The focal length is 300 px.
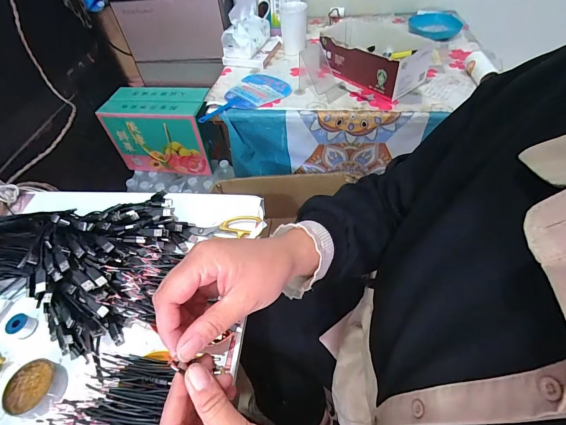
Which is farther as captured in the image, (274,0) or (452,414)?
(274,0)

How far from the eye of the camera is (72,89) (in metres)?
0.829

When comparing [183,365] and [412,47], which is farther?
[412,47]

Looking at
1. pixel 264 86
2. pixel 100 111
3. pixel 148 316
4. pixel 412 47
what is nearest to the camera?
pixel 148 316

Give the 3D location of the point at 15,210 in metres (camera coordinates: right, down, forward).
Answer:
(-0.565, -0.005, 0.615)

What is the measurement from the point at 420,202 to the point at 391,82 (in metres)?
0.488

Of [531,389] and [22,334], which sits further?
[22,334]

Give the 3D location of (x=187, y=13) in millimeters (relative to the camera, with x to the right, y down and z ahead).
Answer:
(-254, -529, 790)

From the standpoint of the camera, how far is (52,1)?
27.99 inches

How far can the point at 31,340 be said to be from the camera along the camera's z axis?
432 mm

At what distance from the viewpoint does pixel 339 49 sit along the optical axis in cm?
72.7

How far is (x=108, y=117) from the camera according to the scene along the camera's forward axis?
894mm

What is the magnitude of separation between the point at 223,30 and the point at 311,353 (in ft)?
2.754

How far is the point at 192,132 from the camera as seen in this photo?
90.1cm

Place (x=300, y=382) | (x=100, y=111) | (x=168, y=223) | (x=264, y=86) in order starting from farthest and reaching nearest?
(x=100, y=111)
(x=264, y=86)
(x=300, y=382)
(x=168, y=223)

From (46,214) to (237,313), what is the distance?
0.506 metres

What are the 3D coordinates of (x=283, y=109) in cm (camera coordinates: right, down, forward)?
(-0.1, -24.8, 72.6)

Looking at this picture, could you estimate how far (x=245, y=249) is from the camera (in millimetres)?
243

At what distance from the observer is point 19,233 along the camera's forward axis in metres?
0.518

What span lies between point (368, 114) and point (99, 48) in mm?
804

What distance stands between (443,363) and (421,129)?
60.2 cm

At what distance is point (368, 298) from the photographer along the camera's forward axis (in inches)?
14.78

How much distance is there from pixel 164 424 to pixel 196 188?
871 mm
